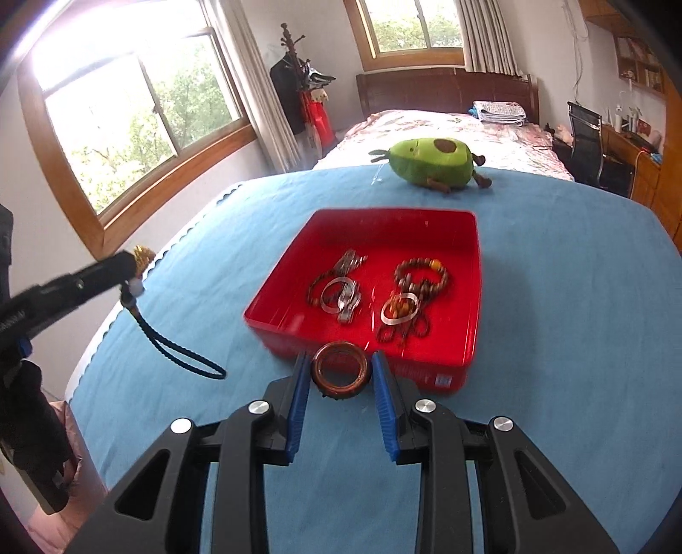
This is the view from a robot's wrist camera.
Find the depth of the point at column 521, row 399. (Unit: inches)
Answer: about 8.1 in
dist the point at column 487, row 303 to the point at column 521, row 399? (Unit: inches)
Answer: about 5.1 in
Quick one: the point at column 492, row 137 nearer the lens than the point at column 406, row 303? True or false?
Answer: false
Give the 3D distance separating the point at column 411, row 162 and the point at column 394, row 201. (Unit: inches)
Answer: about 3.6 in
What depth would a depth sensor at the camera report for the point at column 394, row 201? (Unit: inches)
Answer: about 19.5 in
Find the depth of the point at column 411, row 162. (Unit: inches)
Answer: about 18.6 in
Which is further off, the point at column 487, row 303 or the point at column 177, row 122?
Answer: the point at column 177, row 122
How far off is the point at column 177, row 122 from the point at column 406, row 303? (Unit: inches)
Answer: about 71.5 in
